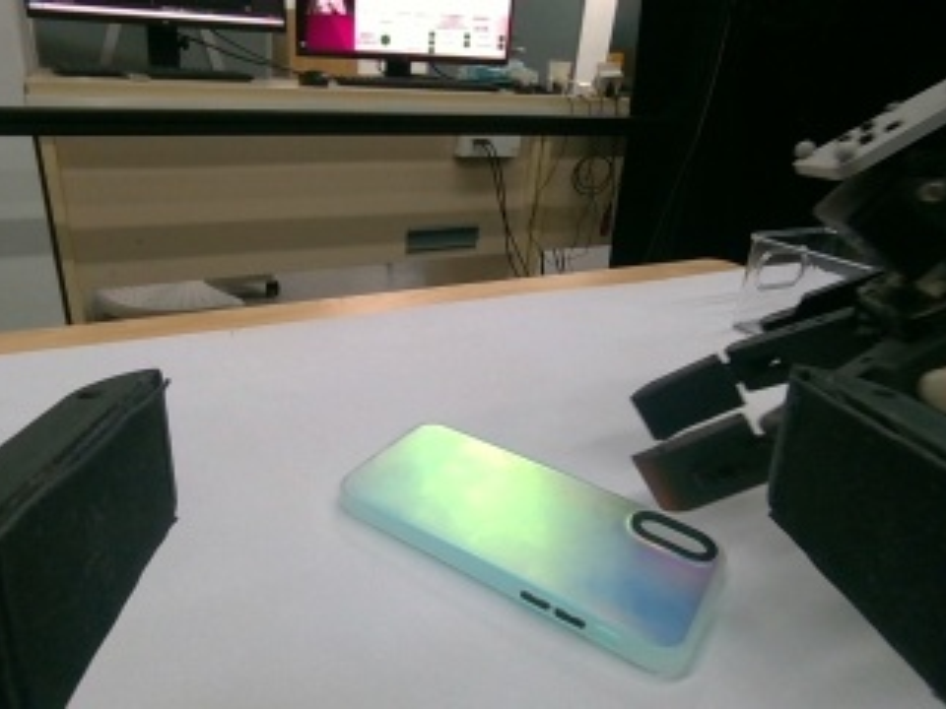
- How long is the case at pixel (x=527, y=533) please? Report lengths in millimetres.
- About 148 mm, I think.
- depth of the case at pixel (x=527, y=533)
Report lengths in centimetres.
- Looks like 25.4 cm.
